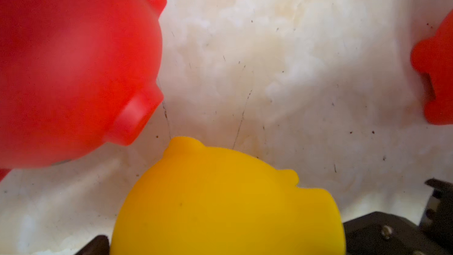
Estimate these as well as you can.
How far away is the red piggy bank located at (39,37) from the hand's fingertips? Reply in plain English.
The distance separating the red piggy bank located at (39,37) from the fingertips is 9.5 centimetres.
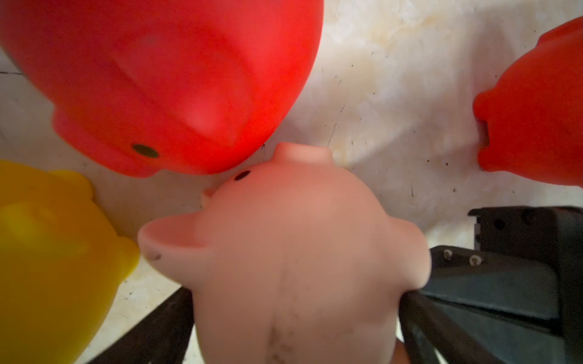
How far away is the yellow piggy bank located at (67,259) from the hand's fingertips? Reply in plain English.
The distance separating the yellow piggy bank located at (67,259) from the fingertips is 8.8 centimetres.
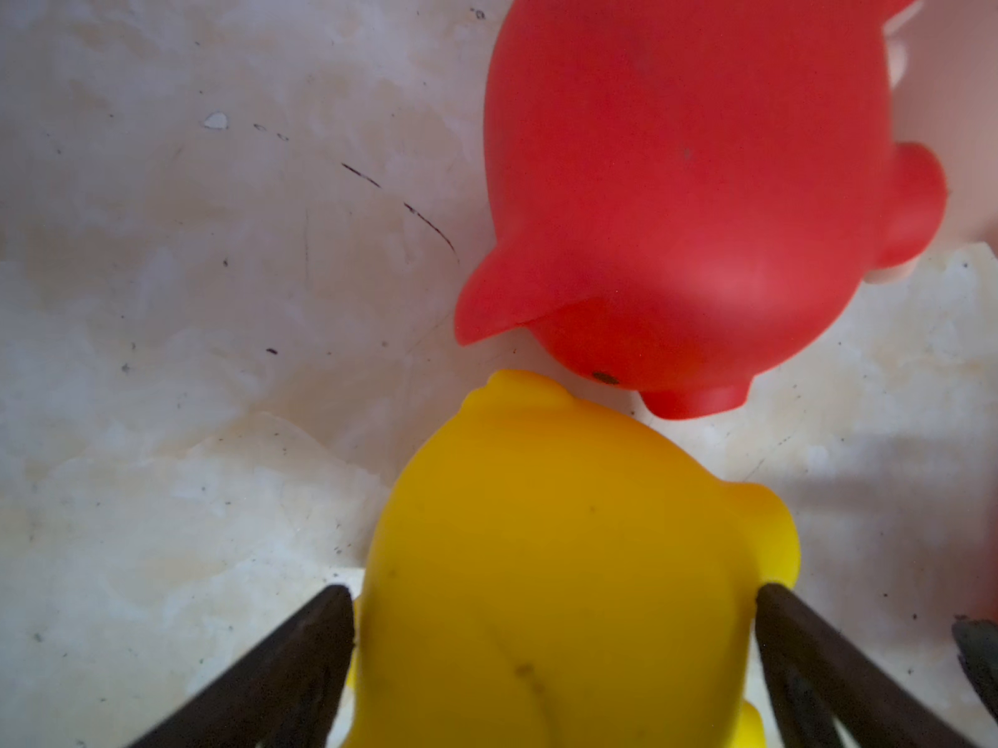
How far away is the red piggy bank located at (704,182) from the hand's fingertips? Reply in plain English.
The distance separating the red piggy bank located at (704,182) from the fingertips is 9.0 centimetres.
